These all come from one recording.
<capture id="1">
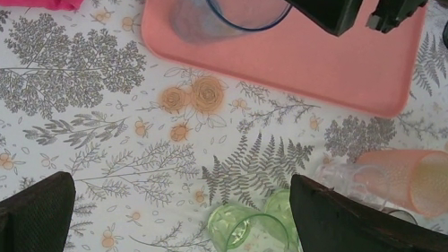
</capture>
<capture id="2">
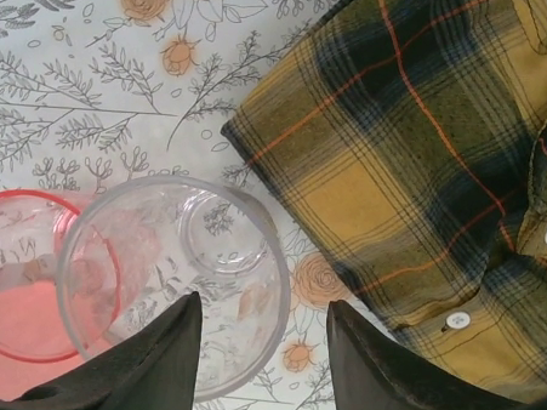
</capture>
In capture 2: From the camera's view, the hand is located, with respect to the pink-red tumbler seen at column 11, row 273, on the right.
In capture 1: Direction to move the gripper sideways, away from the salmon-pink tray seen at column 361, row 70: left.
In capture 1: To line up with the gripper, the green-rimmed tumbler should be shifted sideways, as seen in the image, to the left.
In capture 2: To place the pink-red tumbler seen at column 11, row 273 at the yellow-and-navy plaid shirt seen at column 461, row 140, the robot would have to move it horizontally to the right in the image.
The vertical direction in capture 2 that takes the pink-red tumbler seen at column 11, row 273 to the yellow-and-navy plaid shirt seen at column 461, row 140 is up.
